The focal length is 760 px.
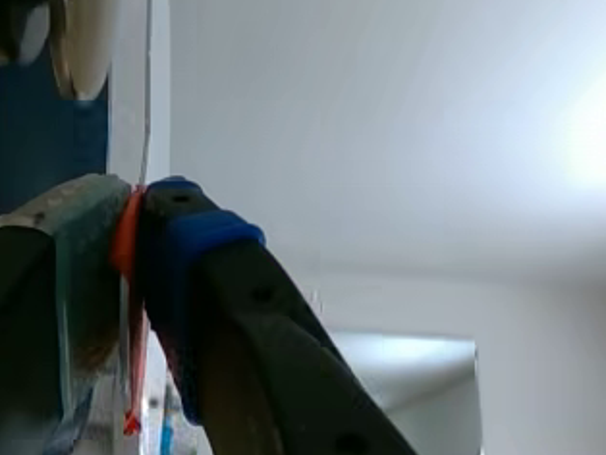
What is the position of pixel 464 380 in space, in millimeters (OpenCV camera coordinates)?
(540, 520, 2687)

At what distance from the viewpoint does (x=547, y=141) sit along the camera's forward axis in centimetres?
184.6

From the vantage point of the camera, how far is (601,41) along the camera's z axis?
58.69 inches

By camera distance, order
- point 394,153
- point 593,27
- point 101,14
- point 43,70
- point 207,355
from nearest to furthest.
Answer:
1. point 207,355
2. point 101,14
3. point 43,70
4. point 593,27
5. point 394,153

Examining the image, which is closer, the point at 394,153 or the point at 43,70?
the point at 43,70

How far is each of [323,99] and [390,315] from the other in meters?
1.182

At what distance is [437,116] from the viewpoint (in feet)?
5.756

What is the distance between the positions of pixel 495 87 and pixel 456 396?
1.418 meters

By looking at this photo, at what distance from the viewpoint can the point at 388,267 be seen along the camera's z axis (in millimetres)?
2628

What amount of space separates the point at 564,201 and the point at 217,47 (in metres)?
1.102

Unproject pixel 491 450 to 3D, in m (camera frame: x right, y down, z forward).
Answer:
(0.597, 0.716, 2.554)

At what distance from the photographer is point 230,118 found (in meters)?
1.787

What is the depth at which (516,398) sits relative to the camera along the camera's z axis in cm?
261.9

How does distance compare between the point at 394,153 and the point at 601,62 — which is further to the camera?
the point at 394,153

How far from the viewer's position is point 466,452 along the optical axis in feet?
8.653

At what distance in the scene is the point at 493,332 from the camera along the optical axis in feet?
8.835

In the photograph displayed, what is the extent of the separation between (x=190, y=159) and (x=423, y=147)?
0.602 metres

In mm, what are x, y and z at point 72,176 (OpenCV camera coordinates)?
(-192, -43, 612)

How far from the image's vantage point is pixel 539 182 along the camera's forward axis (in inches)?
80.17

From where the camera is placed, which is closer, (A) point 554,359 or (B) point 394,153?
(B) point 394,153

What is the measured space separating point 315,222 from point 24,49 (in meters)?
2.187

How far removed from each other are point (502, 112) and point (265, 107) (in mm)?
529

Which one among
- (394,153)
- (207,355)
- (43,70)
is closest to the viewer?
(207,355)
